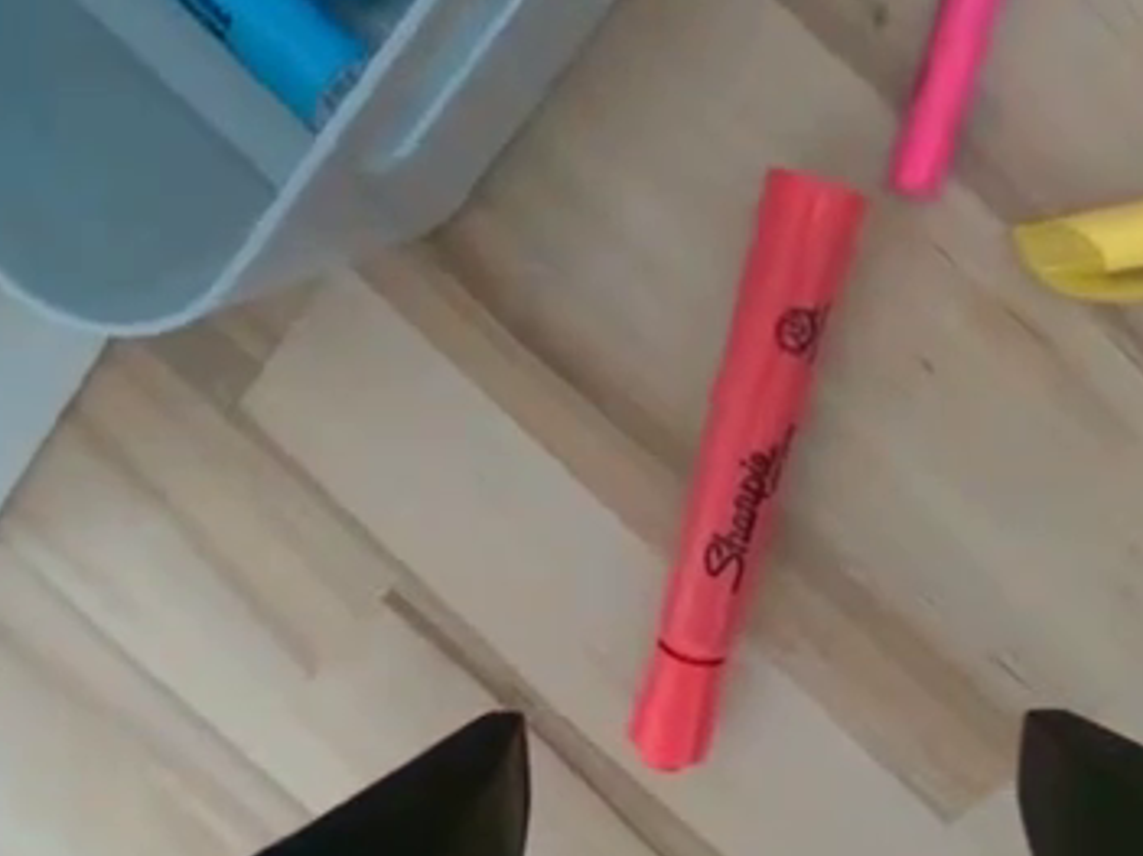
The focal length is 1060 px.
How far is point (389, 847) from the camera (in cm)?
7.3
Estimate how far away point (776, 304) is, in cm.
18.5
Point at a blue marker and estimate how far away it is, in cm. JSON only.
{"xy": [301, 53], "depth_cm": 18.3}
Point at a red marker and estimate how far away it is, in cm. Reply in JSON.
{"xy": [805, 226], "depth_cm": 17.9}
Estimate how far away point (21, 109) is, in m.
0.167
